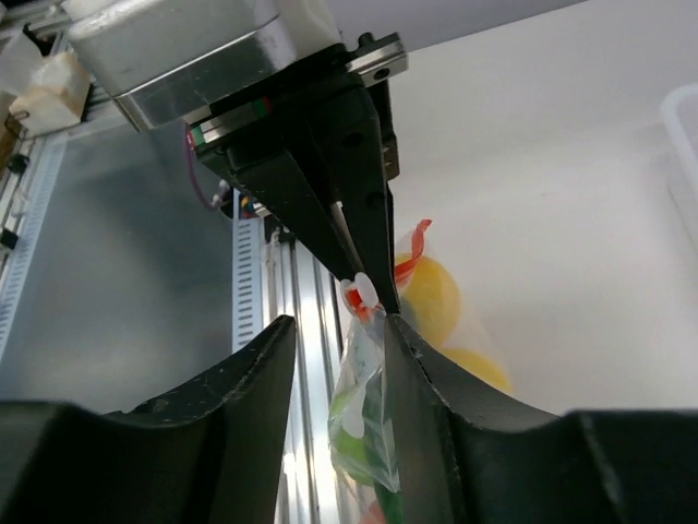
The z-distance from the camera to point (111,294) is 60.5 cm.
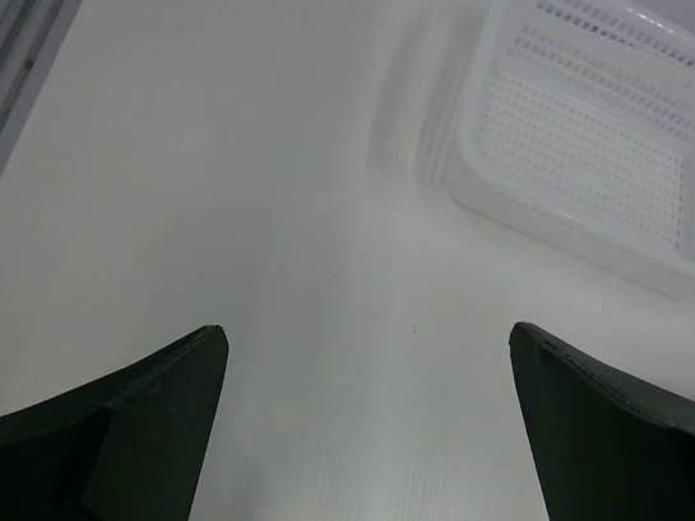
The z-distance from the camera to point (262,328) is 39.8 cm.
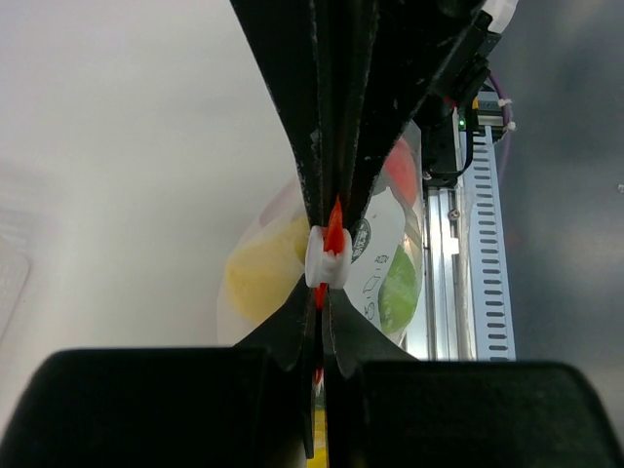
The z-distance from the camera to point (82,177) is 42.0 cm.
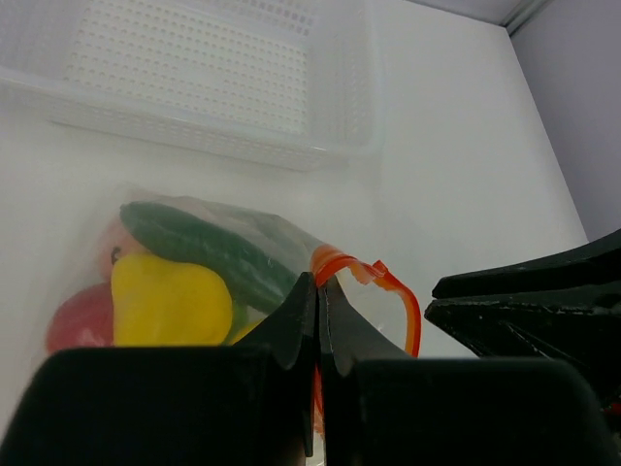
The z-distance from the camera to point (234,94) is 43.4 cm.
